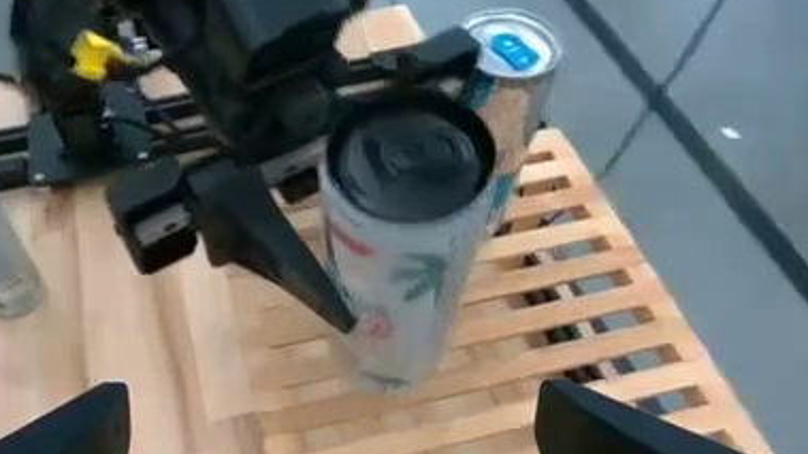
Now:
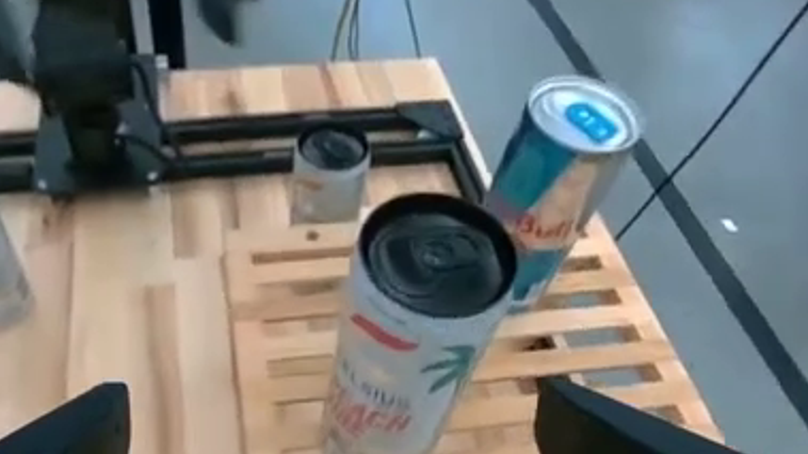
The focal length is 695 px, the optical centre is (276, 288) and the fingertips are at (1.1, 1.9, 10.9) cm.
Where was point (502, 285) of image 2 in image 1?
[478, 183]
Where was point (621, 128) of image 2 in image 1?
[544, 53]
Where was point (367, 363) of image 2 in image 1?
[346, 274]
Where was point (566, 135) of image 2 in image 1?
[491, 65]
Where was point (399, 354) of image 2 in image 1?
[368, 261]
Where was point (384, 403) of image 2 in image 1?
[362, 309]
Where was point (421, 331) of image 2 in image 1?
[384, 235]
